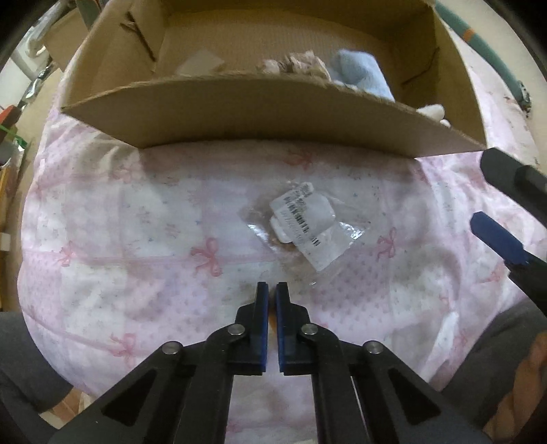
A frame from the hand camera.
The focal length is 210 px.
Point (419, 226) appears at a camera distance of 14 cm.
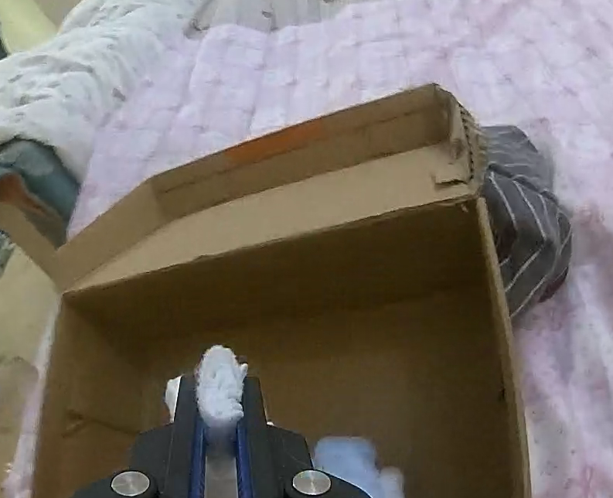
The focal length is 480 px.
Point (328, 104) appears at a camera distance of 63 cm.
